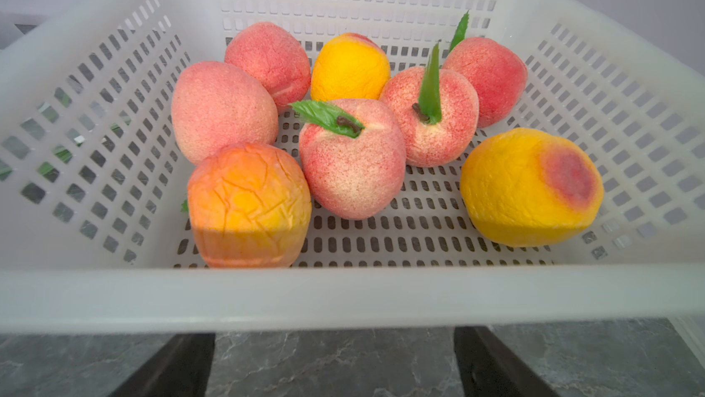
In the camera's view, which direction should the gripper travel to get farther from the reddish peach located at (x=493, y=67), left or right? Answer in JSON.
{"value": "left"}
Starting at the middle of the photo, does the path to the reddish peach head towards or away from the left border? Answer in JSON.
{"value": "away from"}
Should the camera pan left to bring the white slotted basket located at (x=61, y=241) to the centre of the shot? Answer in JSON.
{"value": "yes"}
